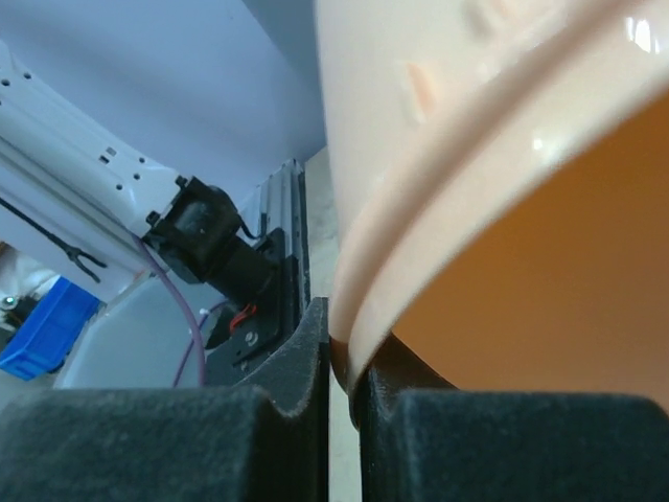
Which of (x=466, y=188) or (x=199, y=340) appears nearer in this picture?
(x=466, y=188)

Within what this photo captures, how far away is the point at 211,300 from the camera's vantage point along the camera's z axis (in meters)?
0.597

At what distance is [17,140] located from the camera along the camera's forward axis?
390mm

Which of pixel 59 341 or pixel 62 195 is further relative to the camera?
pixel 59 341

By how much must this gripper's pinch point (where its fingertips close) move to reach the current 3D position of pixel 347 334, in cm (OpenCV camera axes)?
(-0.1, 0.0, -5.1)

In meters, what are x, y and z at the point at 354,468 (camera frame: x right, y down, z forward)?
(0.014, 0.147, 0.303)

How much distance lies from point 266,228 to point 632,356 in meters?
0.514

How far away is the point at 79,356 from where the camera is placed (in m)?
0.889

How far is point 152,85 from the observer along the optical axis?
673 mm

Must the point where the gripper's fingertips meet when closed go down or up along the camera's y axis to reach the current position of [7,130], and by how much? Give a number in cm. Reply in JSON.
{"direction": "up", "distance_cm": 11.9}

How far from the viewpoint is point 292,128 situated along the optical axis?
2.383ft

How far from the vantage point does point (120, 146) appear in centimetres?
42.2

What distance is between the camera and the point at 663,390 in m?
0.198

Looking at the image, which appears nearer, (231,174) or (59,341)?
(231,174)

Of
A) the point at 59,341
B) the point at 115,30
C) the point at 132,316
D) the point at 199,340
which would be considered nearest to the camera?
the point at 199,340

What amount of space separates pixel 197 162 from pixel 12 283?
1.184 metres

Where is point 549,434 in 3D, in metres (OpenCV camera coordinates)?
(0.015, 0.013, 0.031)

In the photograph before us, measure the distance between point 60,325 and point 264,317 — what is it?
0.899m

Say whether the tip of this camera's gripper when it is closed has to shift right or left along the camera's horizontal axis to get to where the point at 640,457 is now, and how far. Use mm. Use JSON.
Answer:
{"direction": "right", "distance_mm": 17}

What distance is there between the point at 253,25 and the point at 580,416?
69.9cm

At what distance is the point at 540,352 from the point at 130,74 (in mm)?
681

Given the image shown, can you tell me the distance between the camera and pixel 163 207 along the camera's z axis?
43.3 centimetres

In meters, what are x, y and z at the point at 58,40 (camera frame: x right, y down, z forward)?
(-0.379, -0.289, 0.629)

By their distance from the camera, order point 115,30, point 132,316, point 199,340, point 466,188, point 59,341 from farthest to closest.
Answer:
point 59,341 > point 132,316 > point 115,30 > point 199,340 > point 466,188

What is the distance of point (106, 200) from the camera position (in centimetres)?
41.9

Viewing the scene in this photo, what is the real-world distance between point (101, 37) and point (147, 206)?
0.358 m

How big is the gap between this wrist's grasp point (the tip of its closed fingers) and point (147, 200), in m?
0.335
